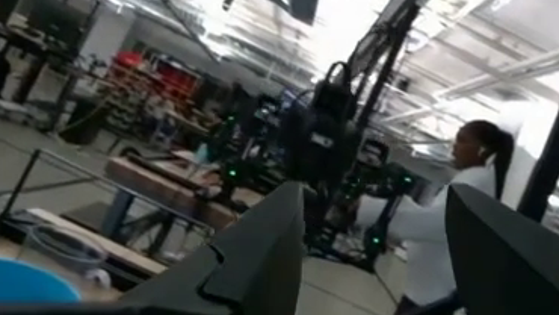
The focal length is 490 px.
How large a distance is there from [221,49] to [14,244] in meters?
5.028

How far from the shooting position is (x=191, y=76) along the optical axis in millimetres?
5549

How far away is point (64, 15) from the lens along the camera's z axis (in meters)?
5.545

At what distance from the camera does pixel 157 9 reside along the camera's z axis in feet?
18.301

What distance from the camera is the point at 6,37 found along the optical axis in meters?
5.501

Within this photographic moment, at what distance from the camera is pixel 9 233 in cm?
77.1

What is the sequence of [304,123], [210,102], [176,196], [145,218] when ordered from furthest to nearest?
1. [210,102]
2. [145,218]
3. [176,196]
4. [304,123]

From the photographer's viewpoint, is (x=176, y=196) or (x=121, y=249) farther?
(x=176, y=196)

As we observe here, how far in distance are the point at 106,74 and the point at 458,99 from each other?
12.578ft

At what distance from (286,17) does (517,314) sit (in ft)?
18.498

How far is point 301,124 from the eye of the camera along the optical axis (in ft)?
2.082

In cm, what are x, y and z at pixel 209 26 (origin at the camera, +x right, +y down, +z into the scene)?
(-77.9, -147.7, 556.0)

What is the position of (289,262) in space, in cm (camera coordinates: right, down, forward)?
(0.2, 1.7, 8.2)

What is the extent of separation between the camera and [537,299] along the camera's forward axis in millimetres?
66

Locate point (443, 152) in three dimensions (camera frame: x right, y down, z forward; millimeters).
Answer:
(1785, -55, 5169)

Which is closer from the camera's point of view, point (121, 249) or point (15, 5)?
point (121, 249)

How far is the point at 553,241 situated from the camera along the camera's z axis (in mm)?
72

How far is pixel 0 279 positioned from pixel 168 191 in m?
1.470

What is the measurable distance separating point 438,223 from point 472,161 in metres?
0.399

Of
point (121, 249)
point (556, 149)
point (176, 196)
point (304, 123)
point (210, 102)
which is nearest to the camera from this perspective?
point (304, 123)

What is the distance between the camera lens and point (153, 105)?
5.528m

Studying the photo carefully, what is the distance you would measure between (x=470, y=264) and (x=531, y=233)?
0.053 ft

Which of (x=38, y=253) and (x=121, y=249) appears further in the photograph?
(x=121, y=249)
